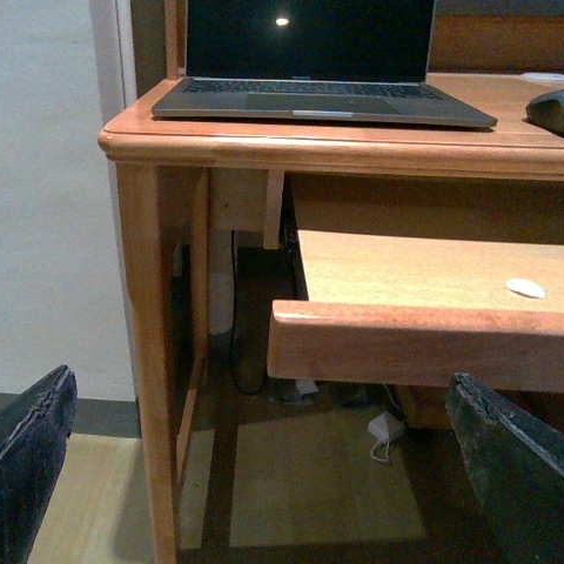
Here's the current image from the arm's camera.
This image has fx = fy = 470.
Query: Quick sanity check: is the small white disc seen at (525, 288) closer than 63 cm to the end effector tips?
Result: Yes
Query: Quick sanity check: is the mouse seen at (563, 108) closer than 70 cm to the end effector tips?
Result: Yes
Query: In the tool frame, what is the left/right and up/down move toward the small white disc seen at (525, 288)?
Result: Right by 21.1 cm and down by 9.7 cm
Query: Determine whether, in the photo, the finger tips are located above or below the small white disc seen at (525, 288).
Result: Below
